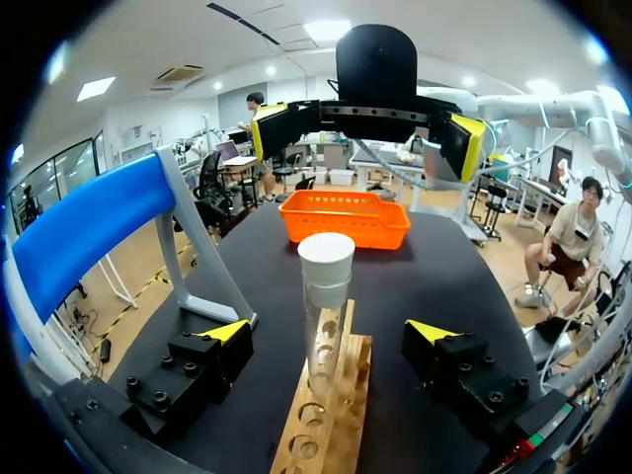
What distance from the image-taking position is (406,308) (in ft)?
1.057

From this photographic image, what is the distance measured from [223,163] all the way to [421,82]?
4.837 metres

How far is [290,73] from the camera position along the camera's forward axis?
140.56 inches

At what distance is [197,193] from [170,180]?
1.837 metres

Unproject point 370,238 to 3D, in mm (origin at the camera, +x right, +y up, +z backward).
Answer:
(99, 18, -458)

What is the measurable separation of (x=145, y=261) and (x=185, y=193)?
2.431 m

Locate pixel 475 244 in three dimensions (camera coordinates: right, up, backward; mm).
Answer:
(1662, 26, -1905)

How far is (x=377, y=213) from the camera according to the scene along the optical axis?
0.560 metres

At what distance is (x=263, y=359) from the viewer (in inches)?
9.72

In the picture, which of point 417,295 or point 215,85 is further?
point 215,85

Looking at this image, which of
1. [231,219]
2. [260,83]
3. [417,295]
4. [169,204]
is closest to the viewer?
[169,204]

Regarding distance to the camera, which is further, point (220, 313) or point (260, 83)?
point (260, 83)

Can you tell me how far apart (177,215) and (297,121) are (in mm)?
170

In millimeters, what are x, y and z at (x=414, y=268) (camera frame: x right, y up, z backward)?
(186, -45, -414)

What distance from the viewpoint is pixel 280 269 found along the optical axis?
0.417m

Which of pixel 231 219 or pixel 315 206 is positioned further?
pixel 231 219

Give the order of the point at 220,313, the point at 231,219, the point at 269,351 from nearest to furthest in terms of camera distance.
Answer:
the point at 269,351
the point at 220,313
the point at 231,219

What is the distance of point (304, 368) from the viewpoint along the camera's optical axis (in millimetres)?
162

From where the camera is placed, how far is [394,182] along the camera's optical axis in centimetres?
364.1

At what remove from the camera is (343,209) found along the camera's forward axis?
0.573m

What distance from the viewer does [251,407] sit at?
185 mm

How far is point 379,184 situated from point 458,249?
92.55 inches

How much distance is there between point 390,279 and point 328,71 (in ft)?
16.809
